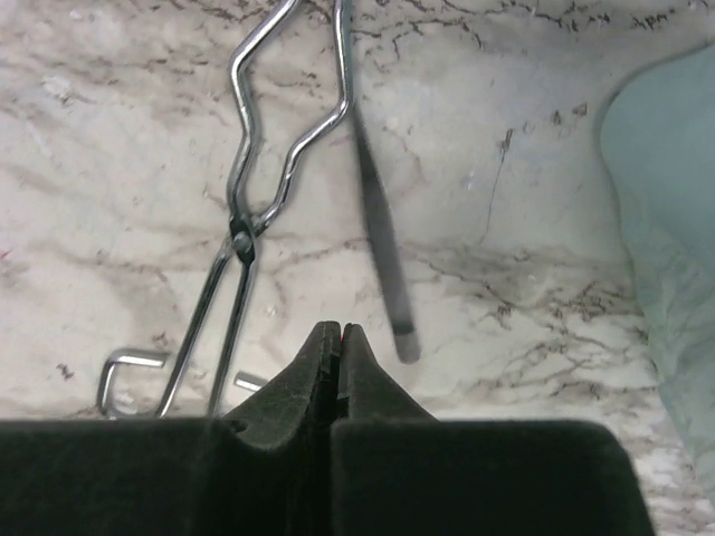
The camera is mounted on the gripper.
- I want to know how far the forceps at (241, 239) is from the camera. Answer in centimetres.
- Its depth is about 16.7 centimetres.
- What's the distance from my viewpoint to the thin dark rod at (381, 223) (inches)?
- The camera is 6.6 inches from the thin dark rod at (381, 223).
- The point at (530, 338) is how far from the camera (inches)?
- It's 8.1 inches away.
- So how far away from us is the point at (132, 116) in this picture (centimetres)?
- Roughly 14.1 centimetres.
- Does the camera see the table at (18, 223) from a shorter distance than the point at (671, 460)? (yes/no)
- yes
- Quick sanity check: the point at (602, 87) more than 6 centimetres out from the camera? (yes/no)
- yes
